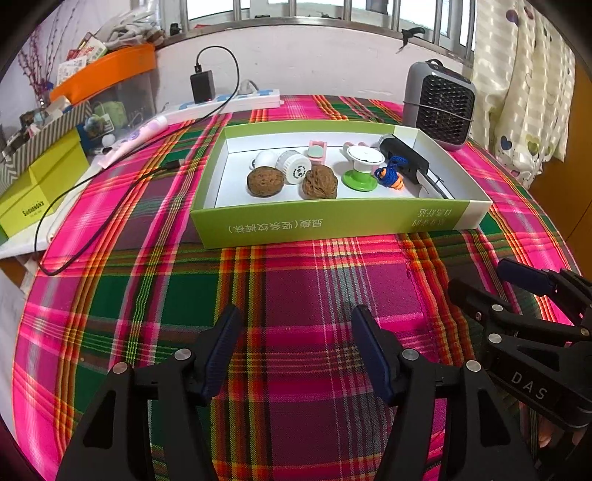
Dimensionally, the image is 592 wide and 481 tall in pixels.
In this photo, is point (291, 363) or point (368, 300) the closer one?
point (291, 363)

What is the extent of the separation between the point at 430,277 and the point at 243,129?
225mm

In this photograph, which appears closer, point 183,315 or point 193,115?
point 183,315

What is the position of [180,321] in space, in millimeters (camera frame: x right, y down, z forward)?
(-69, 42, 119)

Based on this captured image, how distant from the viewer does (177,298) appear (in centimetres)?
12.8

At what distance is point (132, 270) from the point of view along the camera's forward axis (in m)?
0.140

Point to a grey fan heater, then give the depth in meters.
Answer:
(439, 100), 0.215 meters

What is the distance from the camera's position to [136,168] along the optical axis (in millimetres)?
238

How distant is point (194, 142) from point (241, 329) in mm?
279

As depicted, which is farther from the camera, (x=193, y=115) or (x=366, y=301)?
(x=193, y=115)

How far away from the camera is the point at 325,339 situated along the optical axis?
11.5 cm

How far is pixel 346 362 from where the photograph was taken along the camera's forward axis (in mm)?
106

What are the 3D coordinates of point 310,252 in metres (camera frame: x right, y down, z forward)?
(0.010, 0.000, 0.150)

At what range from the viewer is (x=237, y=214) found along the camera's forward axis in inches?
5.06

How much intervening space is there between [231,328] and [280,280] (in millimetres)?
48

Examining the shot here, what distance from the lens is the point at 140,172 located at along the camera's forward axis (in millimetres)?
229

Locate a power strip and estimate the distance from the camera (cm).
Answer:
[232,105], 34.7 cm

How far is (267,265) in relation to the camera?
143 millimetres

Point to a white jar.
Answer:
[294,167]

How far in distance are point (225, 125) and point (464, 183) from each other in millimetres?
335

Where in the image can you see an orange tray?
(107, 70)
